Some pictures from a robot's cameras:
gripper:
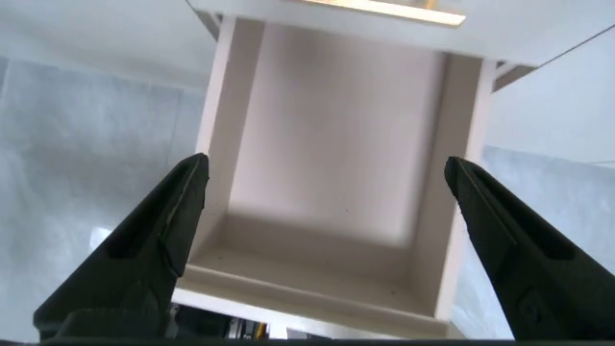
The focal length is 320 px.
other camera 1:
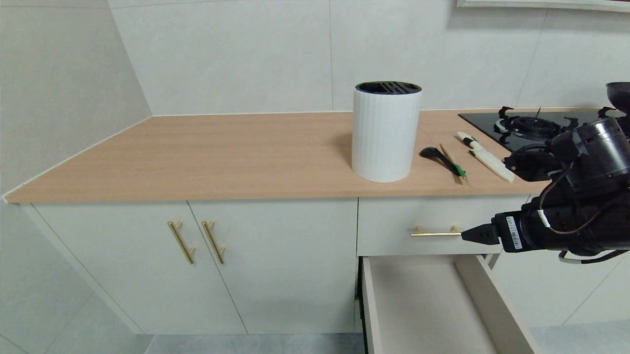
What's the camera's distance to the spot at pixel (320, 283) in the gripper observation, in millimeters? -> 444
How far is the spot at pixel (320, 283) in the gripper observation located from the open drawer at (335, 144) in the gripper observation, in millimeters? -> 237
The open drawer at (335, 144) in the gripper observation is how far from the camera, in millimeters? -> 556
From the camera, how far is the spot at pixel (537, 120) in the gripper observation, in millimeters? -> 601
